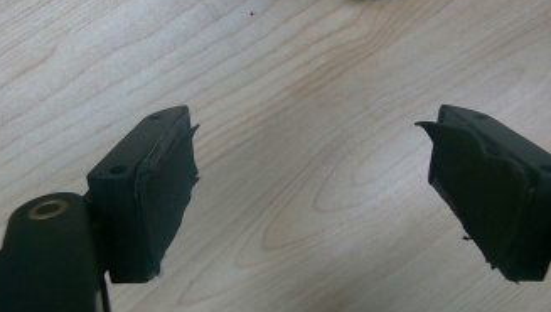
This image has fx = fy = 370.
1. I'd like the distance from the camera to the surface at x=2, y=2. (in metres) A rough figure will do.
Maybe 0.17m.
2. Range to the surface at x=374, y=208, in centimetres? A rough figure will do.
Roughly 18cm from the viewpoint.
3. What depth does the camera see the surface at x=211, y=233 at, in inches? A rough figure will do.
Somewhere near 7in.
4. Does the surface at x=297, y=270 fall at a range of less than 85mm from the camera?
No
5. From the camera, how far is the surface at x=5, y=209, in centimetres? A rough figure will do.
That's 17cm.
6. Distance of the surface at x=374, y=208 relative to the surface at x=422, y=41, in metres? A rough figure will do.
It's about 0.09m.
